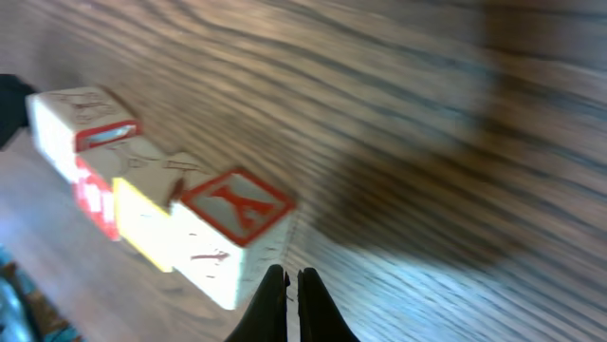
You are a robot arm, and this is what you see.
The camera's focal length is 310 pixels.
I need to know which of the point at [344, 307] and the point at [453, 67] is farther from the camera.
the point at [344, 307]
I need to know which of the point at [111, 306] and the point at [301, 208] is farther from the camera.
the point at [111, 306]
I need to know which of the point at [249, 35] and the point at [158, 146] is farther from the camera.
the point at [158, 146]
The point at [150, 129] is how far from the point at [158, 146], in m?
0.009 metres
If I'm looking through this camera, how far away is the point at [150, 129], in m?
0.141 metres
